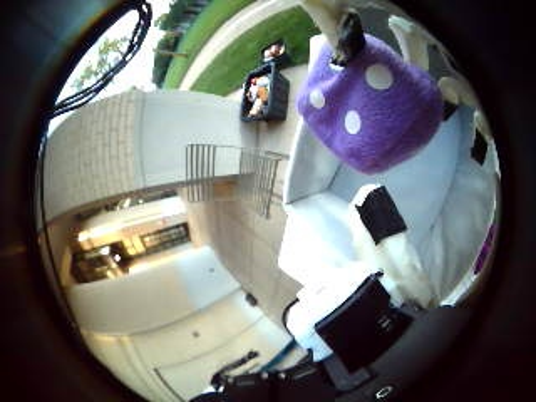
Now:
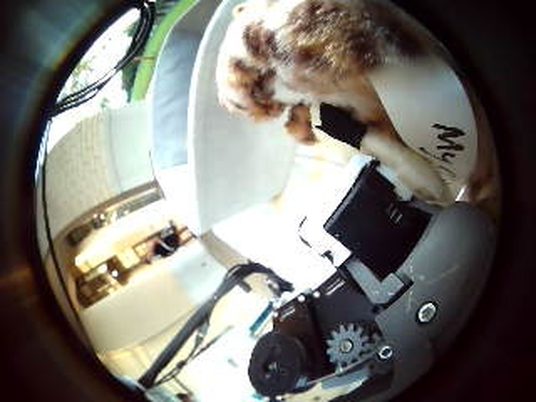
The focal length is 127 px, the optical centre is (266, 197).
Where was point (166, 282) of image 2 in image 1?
[169, 280]
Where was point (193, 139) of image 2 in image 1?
moved
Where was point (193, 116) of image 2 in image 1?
moved
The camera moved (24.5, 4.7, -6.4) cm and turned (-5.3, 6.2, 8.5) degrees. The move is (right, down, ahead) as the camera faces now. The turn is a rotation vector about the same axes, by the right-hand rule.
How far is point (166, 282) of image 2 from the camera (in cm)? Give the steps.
Match in image 1: (169, 280)
Lens distortion: too large to triangulate
Depth ~ 261.6 cm
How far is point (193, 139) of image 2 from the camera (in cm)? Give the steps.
Match in image 1: it moved, so can't triangulate
Depth ~ 6.9 cm
